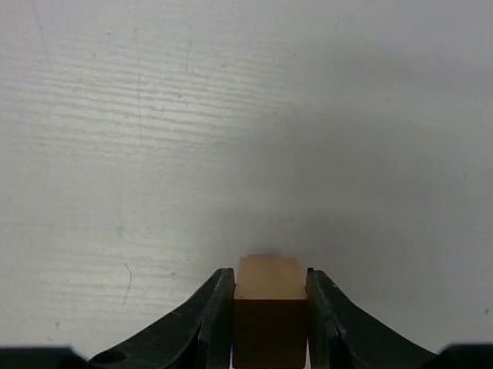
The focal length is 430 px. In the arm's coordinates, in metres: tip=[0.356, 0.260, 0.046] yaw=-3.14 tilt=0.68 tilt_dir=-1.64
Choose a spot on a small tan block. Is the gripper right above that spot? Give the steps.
Small tan block: at (269, 299)
Spot straight below the gripper: (269, 279)
Gap right in the picture ≈ -0.001 m
Gap up in the picture ≈ -0.002 m
Picture right, in the arm's axes = (cos(yaw), sin(yaw)) = (cos(-3.14), sin(-3.14)) = (-1.000, -0.002)
Picture up, in the arm's axes = (-sin(yaw), cos(yaw)) = (0.002, -1.000)
Move = gap right · picture right + gap up · picture up = -0.001 · (-1.000, -0.002) + (-0.002) · (0.002, -1.000) = (0.001, 0.002) m
New position = tip + move = (0.356, 0.260) + (0.001, 0.002) = (0.357, 0.262) m
Distance to move = √(0.001² + 0.002²) = 0.002 m
Lined up (within 0.02 m)? 0.002 < 0.02, so yes
